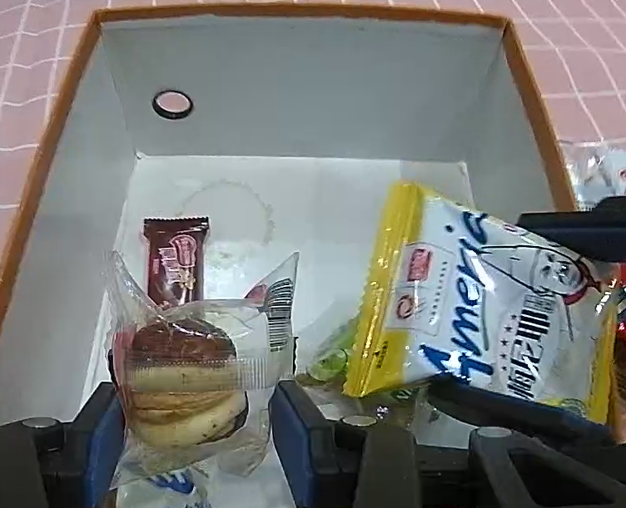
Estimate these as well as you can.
### I'd like to know which is nearer the camera: the spot at pixel (x=158, y=109) or the spot at pixel (x=359, y=386).
the spot at pixel (x=359, y=386)

### how far apart the box at (x=43, y=164) and the spot at pixel (x=547, y=235)
Measure in mm.
approx. 185 mm

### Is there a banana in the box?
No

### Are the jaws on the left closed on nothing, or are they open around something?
Open around something

### What distance is the box at (x=43, y=164) from the camera at? Measure in mm.
approx. 226 mm

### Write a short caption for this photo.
Two black grippers handle packaged snacks over a white box with a brown rim.

